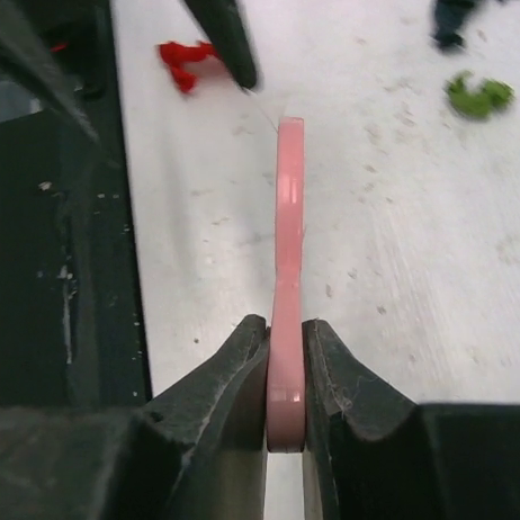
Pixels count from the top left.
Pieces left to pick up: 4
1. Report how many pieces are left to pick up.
4 pieces
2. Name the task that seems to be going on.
Picking up or handling a pink strip
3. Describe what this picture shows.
Dark gripper jaws hold an upright pink strip above a scuffed, speckled white surface, with a small red piece and a small green piece lying farther back.
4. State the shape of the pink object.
It is a long, narrow strip.
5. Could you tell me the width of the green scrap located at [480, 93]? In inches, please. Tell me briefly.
Roughly 1.3 in.
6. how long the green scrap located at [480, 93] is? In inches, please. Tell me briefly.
Maybe 2.2 in.
